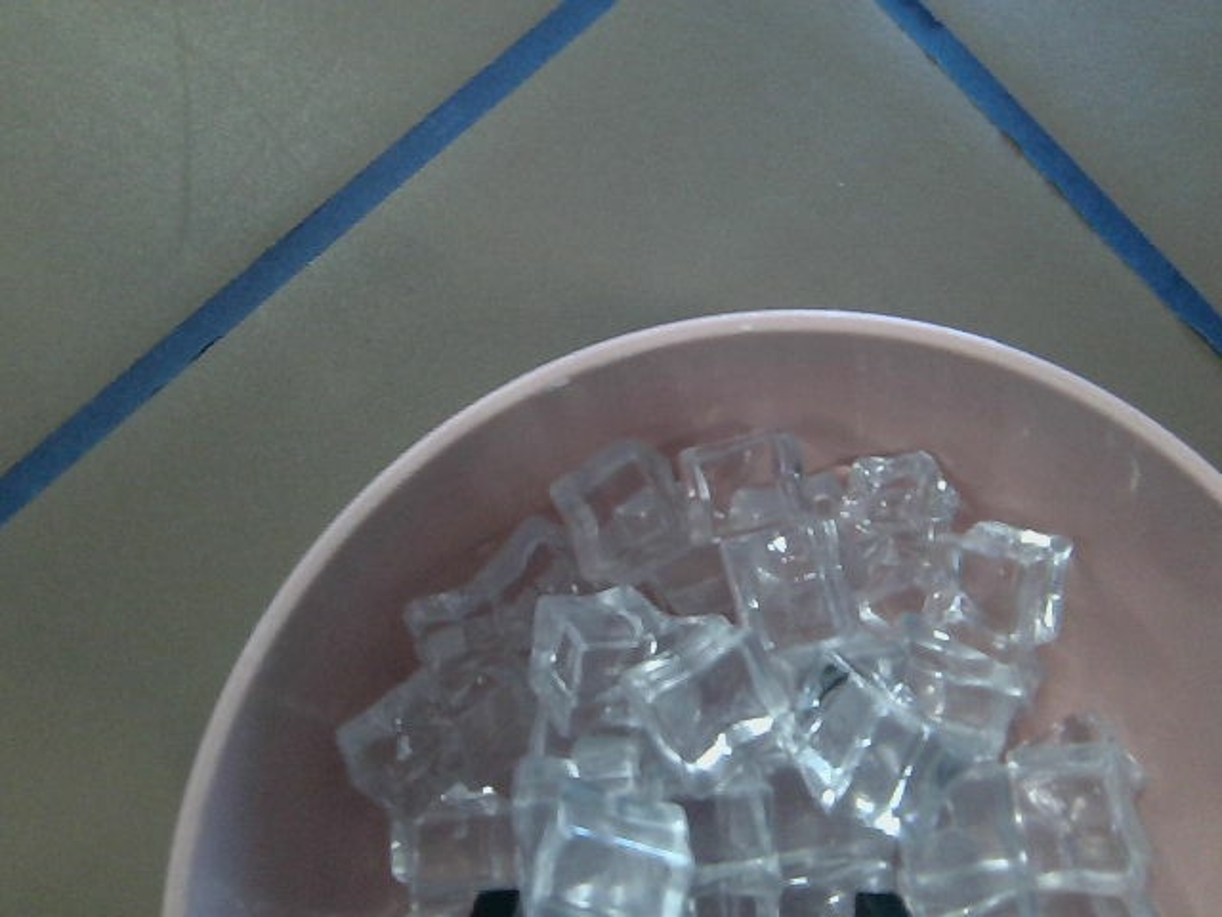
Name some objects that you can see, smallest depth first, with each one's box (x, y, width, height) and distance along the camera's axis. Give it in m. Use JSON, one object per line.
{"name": "clear plastic cube", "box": [525, 781, 168, 136], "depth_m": 0.149}
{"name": "clear plastic cube", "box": [789, 648, 177, 189], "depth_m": 0.154}
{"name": "pink bowl", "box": [164, 311, 1058, 606], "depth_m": 0.156}
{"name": "clear plastic cube", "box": [622, 619, 168, 170], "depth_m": 0.171}
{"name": "clear plastic cube", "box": [531, 586, 130, 150], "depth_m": 0.175}
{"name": "clear plastic cube", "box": [903, 741, 246, 176], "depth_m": 0.176}
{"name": "clear plastic cube", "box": [876, 615, 157, 145], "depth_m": 0.178}
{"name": "clear plastic cube", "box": [336, 671, 128, 149], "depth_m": 0.183}
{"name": "clear plastic cube", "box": [722, 520, 135, 128], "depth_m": 0.184}
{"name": "clear plastic cube", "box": [924, 522, 149, 131], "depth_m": 0.184}
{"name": "clear plastic cube", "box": [409, 787, 108, 126], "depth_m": 0.186}
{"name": "clear plastic cube", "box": [678, 434, 124, 109], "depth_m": 0.187}
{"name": "clear plastic cube", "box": [550, 441, 139, 144], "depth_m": 0.190}
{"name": "clear plastic cube", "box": [840, 451, 119, 174], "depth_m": 0.191}

